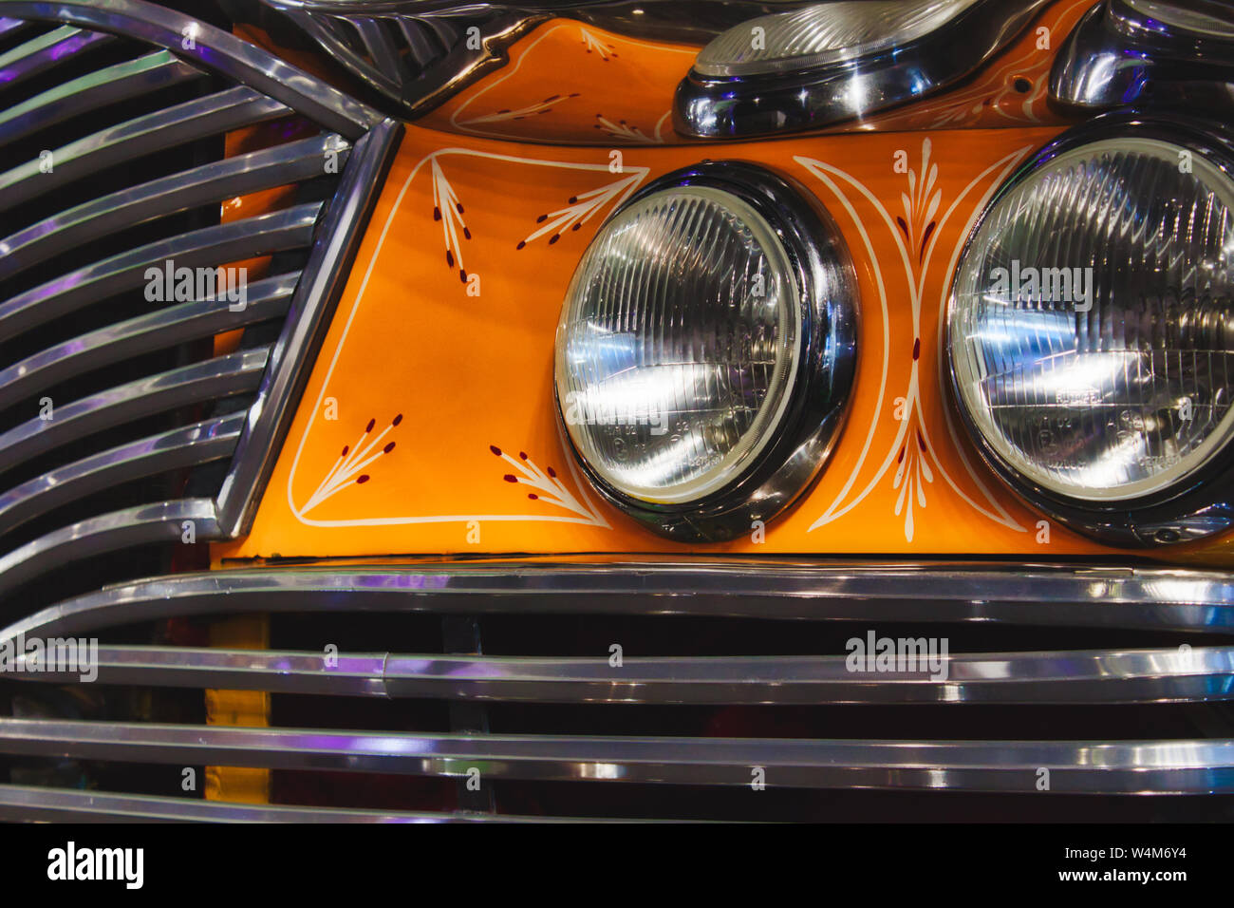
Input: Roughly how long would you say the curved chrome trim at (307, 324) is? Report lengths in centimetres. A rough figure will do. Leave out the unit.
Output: 29
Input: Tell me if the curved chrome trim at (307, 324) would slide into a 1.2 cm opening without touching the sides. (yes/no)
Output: no
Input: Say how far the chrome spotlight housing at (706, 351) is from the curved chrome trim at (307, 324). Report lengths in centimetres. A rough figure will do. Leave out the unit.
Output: 30
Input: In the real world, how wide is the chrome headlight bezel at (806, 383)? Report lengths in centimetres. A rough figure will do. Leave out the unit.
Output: 20
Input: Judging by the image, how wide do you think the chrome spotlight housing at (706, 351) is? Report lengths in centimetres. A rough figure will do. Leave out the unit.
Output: 21
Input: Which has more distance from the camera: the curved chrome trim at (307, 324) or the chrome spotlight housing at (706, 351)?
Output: curved chrome trim
